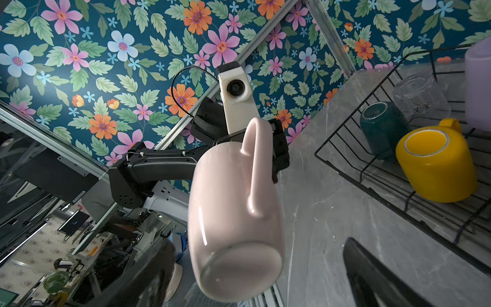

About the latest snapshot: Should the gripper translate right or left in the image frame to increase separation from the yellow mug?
left

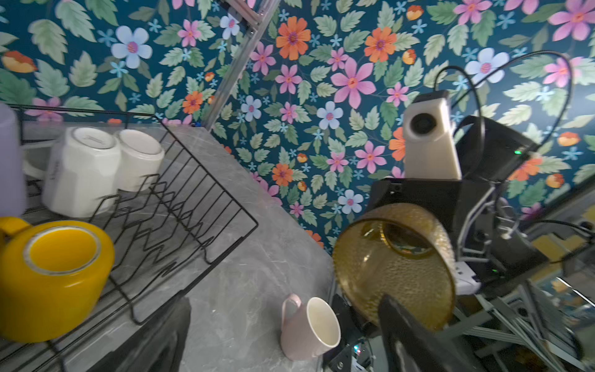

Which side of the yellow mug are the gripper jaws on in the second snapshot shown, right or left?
right

